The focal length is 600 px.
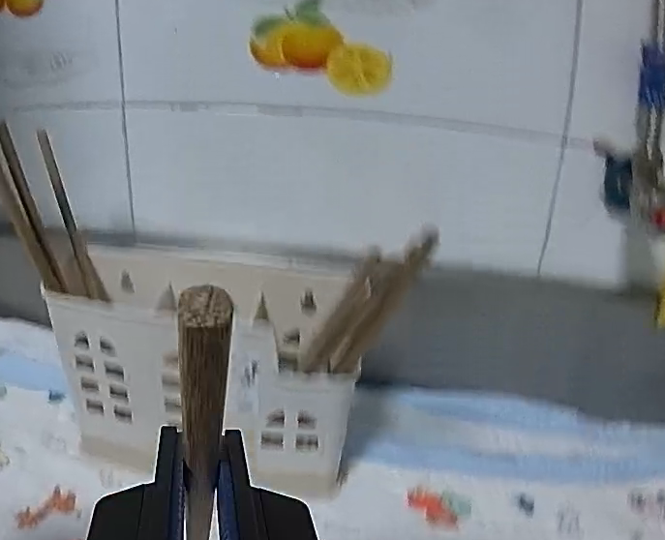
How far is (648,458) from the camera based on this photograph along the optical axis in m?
0.438

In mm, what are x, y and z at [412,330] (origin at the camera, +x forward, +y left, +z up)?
(464, -64, -46)

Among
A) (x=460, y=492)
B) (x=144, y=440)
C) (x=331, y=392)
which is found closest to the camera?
(x=331, y=392)

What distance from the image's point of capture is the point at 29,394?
0.442 metres

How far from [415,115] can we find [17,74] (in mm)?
312

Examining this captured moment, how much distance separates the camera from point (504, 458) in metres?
0.435

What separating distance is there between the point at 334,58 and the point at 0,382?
380 mm

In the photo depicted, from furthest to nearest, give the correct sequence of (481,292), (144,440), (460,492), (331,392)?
(481,292) → (460,492) → (144,440) → (331,392)

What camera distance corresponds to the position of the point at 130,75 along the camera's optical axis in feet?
1.355

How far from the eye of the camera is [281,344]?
15.50 inches

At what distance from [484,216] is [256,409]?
0.224 meters

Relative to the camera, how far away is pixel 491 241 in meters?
0.453

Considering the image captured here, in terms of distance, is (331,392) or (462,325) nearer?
(331,392)

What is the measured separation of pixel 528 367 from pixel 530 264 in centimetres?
8.3

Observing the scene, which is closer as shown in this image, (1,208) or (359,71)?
(359,71)

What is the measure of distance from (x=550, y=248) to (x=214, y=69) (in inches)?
11.31

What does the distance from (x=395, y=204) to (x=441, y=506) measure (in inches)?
8.66

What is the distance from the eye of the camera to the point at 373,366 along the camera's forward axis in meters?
0.482

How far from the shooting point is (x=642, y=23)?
1.191 feet

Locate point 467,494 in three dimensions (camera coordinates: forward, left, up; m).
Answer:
(0.402, -0.103, -0.157)

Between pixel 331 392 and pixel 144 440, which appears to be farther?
pixel 144 440

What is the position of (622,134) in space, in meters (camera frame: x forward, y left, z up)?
(0.402, -0.222, 0.100)

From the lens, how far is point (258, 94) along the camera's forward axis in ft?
1.362
